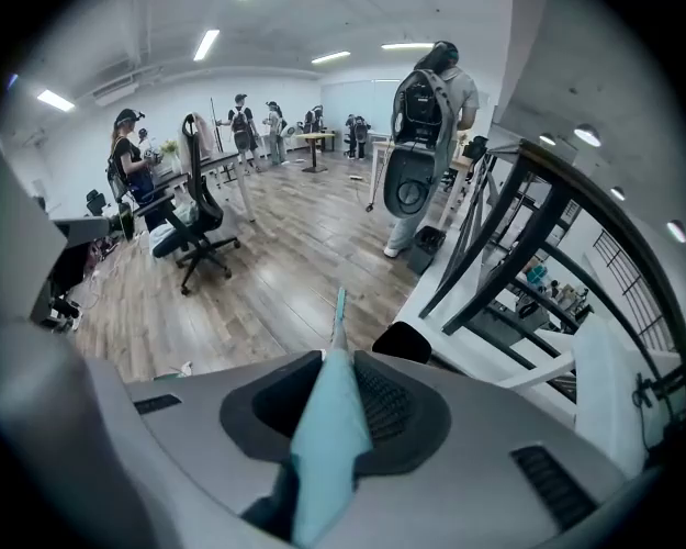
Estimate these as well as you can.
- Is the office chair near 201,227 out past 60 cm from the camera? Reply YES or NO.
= YES.
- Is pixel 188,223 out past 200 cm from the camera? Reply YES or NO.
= NO.
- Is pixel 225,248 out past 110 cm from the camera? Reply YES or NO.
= YES.
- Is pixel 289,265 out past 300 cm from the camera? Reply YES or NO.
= NO.
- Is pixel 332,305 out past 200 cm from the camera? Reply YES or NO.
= NO.
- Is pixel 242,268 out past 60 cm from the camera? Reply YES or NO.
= YES.
